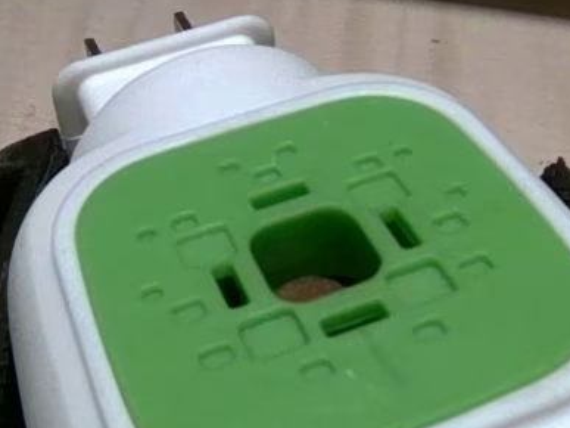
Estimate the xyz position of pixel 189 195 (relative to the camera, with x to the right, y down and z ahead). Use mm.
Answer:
(-8, -2, 82)

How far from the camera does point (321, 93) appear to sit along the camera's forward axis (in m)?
0.092

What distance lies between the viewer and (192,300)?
75 millimetres

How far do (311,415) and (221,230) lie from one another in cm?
1.9

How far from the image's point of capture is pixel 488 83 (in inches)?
8.44

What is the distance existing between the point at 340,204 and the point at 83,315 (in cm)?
2.3

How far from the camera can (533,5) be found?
0.760 feet

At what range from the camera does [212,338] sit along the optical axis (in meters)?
0.072

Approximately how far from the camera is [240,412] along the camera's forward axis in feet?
0.220

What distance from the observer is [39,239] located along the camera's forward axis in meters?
0.082

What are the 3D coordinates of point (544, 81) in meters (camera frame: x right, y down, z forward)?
(0.057, -0.029, 0.215)

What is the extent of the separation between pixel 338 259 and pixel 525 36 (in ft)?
0.516

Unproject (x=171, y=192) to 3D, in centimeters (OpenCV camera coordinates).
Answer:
(-1.0, -0.2, 8.3)

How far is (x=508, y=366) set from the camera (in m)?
0.069

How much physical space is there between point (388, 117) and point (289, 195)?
0.013 meters

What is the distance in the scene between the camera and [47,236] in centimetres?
8.2

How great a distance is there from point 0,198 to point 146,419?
49 millimetres
